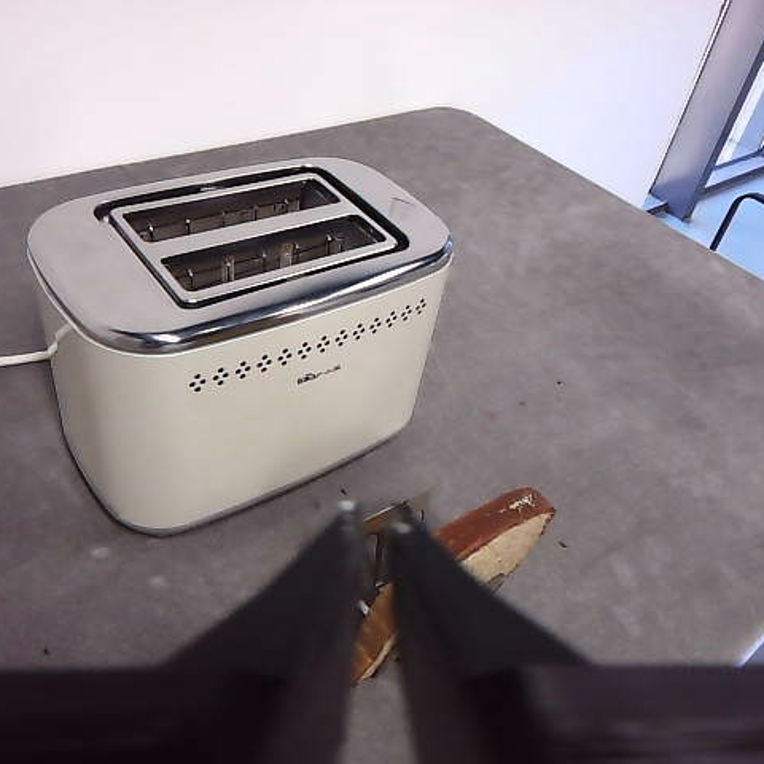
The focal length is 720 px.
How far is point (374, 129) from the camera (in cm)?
102.5
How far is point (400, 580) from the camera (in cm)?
10.0
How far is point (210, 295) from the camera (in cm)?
39.0
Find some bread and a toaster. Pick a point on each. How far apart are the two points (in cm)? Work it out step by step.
Bread: at (491, 530), depth ≈ 37.2 cm
Toaster: at (244, 341), depth ≈ 38.8 cm
Offset in the image plane ≈ 16.3 cm
Depth offset = 38.8 - 37.2 = 1.6 cm
Total distance = √(offset in the image plane² + depth offset²) = √(16.3² + 1.6²) = 16.4 cm
